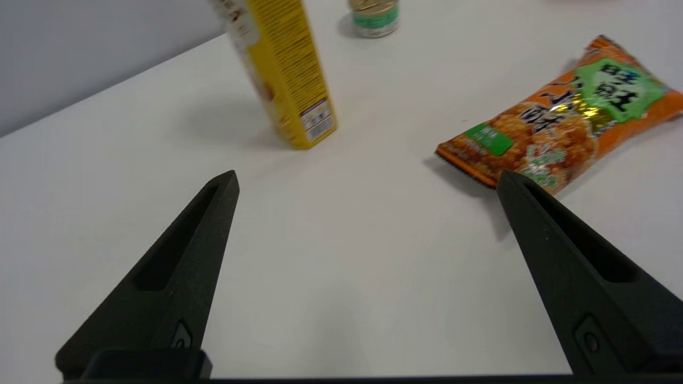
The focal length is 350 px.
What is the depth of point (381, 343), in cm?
25.5
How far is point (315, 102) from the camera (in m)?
0.327
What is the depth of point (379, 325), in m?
0.262
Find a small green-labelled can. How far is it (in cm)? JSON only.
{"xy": [371, 17], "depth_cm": 42.5}
